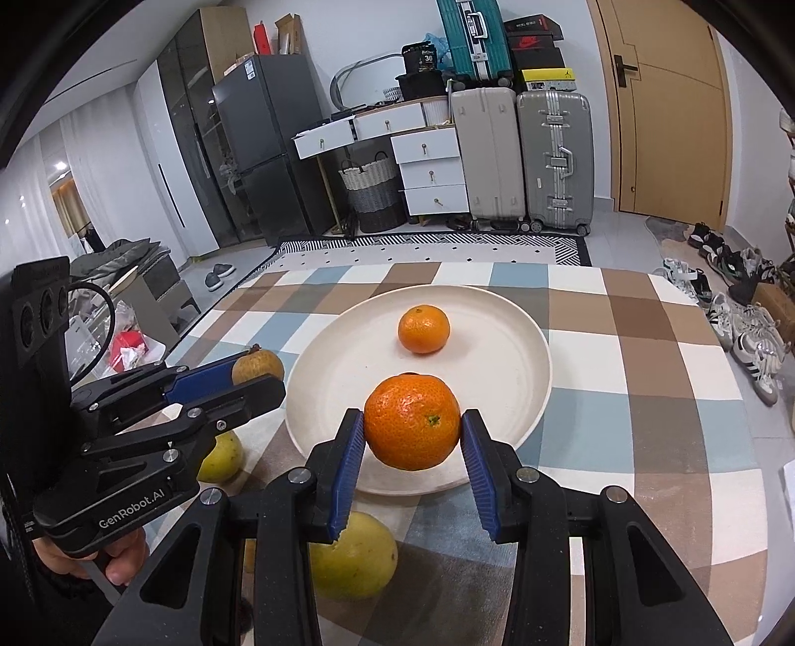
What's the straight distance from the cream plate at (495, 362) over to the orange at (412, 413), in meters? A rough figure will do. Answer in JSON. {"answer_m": 0.13}
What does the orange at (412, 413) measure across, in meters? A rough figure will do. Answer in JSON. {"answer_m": 0.04}
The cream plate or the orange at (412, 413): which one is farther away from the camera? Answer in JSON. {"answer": "cream plate"}
